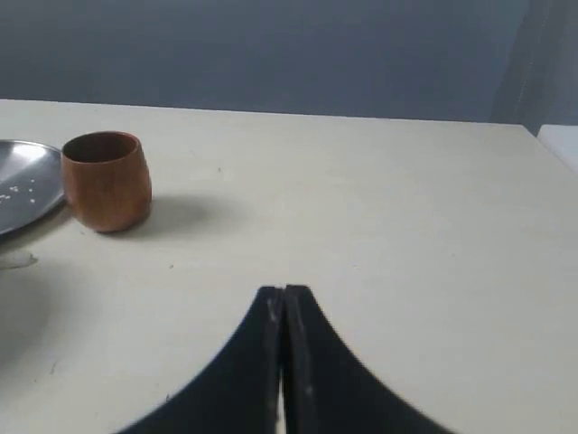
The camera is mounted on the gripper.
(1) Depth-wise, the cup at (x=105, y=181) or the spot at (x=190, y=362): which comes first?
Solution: the spot at (x=190, y=362)
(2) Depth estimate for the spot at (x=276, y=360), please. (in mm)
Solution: 83 millimetres
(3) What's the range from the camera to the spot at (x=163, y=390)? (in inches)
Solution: 11.5 inches
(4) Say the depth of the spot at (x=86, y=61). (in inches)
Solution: 34.8 inches
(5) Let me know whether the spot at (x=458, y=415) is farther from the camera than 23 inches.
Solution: no
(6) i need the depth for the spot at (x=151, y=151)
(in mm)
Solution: 561 millimetres
